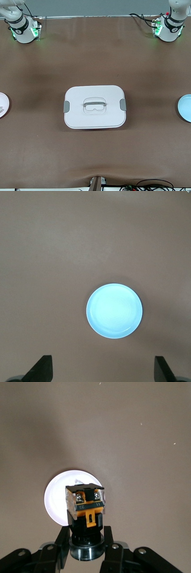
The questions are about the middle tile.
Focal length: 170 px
Prompt: Is the blue plate at (114, 310) within 30 millimetres of the gripper's line of approach? (yes/no)
Response: Yes

Prompt: Determine if the end effector, advanced 250 millimetres along its pointing direction, would still be short of the blue plate at (114, 310). (yes/no)
Response: Yes

